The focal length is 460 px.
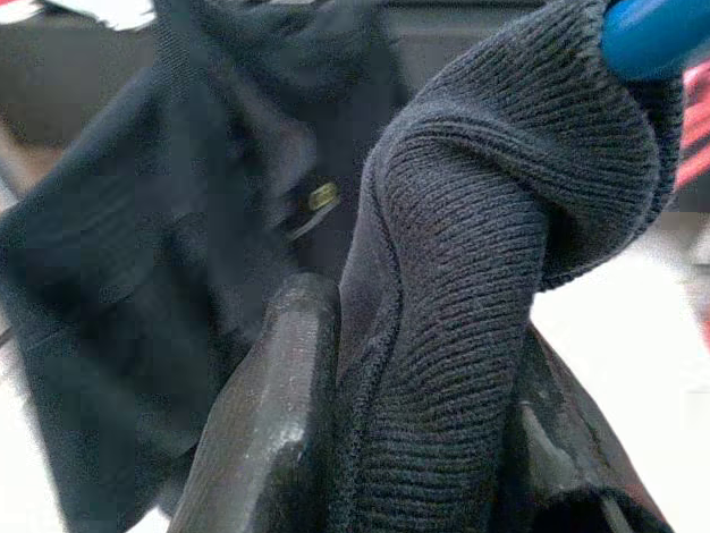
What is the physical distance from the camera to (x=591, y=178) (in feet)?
0.20

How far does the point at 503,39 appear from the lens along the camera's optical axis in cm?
6.5

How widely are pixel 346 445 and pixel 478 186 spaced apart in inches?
1.55

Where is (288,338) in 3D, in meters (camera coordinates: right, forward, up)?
(-0.009, 0.066, -0.010)

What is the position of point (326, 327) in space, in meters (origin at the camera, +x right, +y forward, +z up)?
(-0.004, 0.069, -0.009)

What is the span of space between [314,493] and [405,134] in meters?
0.05

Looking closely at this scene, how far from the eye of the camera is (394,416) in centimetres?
6.0

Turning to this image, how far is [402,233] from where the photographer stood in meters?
0.07

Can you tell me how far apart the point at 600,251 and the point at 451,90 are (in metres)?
0.03

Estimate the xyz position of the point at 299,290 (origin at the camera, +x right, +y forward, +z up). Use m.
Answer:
(-0.009, 0.076, -0.004)

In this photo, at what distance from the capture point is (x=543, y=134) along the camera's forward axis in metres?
0.06

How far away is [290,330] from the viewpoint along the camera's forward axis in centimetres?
6.7

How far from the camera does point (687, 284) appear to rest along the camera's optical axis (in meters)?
0.94

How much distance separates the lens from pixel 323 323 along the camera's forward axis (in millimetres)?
69

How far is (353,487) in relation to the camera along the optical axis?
0.06 m

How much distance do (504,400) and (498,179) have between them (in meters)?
0.03

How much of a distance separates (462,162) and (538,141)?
0.034 feet
